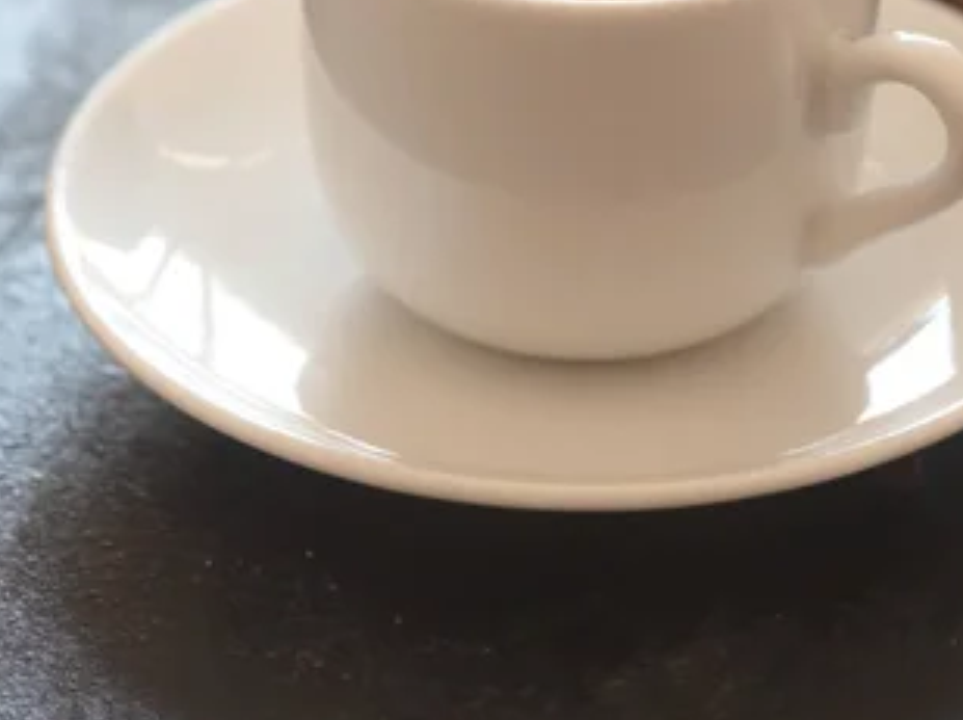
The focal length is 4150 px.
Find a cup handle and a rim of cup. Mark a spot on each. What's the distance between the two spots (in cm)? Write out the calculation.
Cup handle: pixel (952, 110), depth ≈ 45.9 cm
Rim of cup: pixel (571, 4), depth ≈ 43.9 cm
Difference across the image ≈ 4.4 cm
Depth difference = 45.9 − 43.9 = 2.0 cm
Total distance = √(difference across the image² + depth difference²) = √(4.4² + 2.0²) = 4.8 cm
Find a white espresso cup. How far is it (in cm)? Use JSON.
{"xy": [609, 91], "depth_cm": 44.3}
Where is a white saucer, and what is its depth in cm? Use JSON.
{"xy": [537, 431], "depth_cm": 45.5}
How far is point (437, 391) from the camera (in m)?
0.461
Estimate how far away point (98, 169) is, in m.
0.489
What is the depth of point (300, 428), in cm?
45.2
